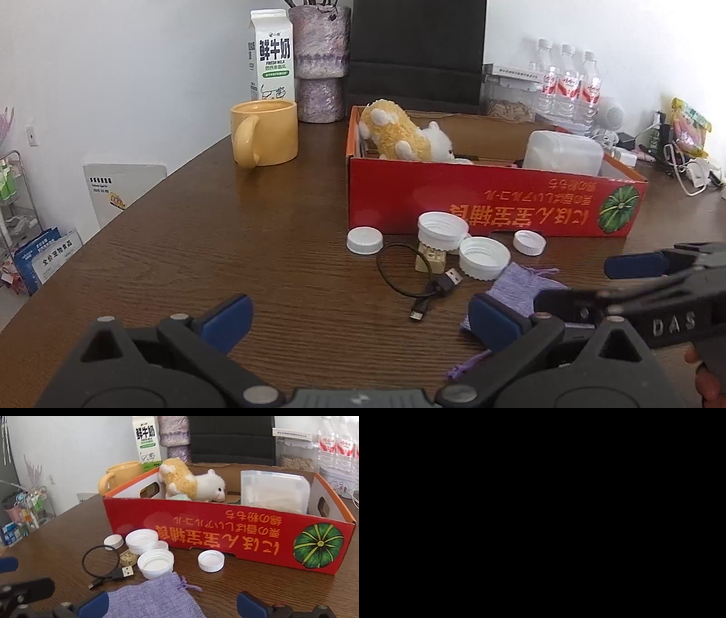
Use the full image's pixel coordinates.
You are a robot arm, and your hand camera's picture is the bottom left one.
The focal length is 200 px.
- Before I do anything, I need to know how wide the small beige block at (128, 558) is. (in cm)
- About 2.3 cm.
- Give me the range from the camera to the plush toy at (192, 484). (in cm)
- About 34.4 cm.
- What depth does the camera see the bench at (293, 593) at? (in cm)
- About 17.3 cm.
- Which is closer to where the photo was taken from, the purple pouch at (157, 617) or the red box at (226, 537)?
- The purple pouch.
